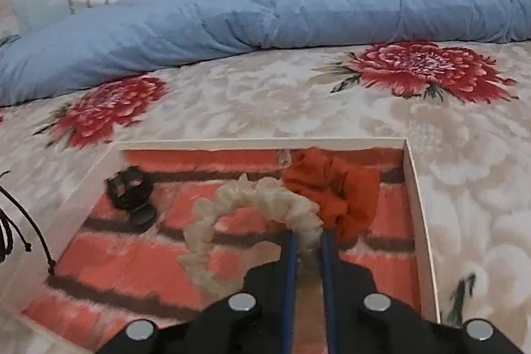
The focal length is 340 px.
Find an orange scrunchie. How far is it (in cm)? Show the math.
Location: (343, 190)
Opposite edges: (305, 150), (372, 220)
Size in the image = √((372 - 305)² + (220 - 150)²) = 97 px
Real size ≈ 7.6 cm
Depth = focal length · real size / size in the image = 340 · 7.6 / 97 = 26.6 cm
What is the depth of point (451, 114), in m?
0.364
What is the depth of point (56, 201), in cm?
32.0
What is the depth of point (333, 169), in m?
0.267
